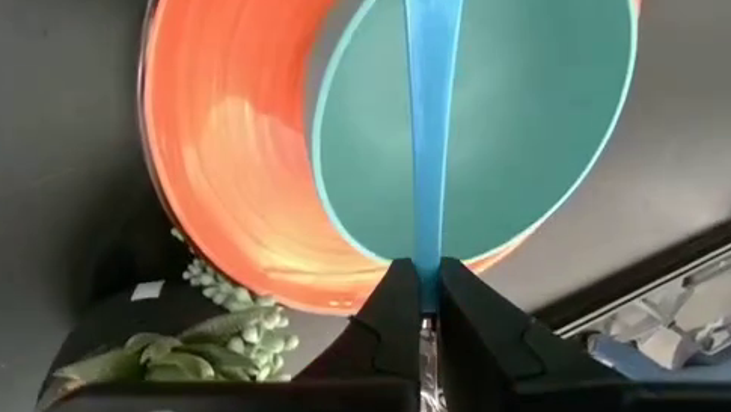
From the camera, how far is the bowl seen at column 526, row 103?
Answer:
About 9.6 inches from the camera.
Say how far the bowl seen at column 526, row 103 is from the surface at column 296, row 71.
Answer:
Roughly 4.6 inches.
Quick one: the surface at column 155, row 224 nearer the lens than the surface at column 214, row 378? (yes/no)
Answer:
No.
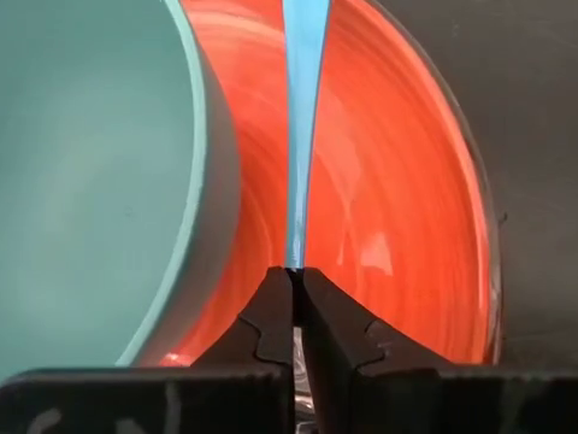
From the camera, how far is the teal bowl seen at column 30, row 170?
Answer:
About 6.4 inches from the camera.
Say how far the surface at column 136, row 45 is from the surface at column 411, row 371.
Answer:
Roughly 5.3 inches.
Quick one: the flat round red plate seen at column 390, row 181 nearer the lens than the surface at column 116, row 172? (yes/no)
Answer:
Yes.
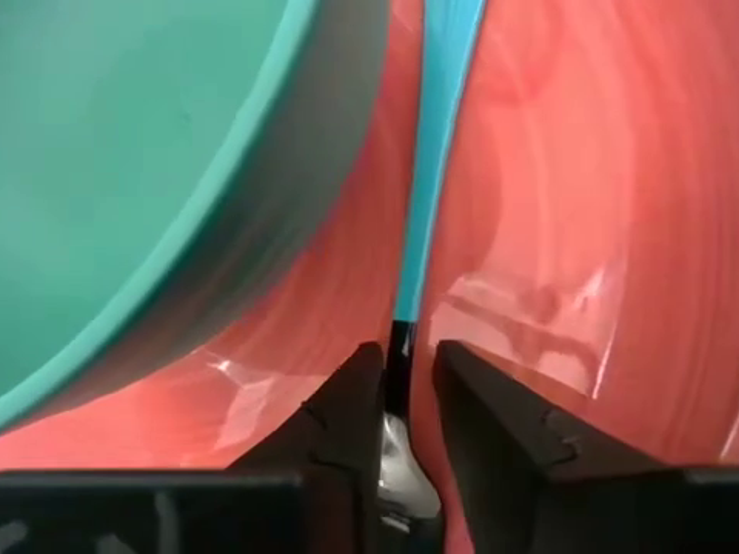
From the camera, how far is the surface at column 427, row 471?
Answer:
About 3.9 inches from the camera.
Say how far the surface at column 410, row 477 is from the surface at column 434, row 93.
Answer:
Roughly 3.3 inches.
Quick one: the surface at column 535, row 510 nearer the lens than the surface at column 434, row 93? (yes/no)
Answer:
Yes.
